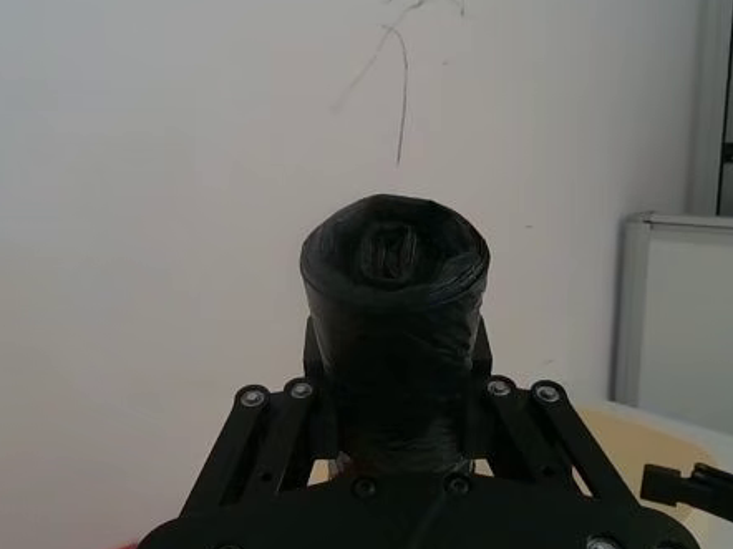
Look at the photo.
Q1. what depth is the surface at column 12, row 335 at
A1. Approx. 13.8 inches

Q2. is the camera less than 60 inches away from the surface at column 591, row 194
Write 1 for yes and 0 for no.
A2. 1

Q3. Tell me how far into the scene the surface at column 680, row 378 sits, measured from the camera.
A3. Approx. 37.8 inches

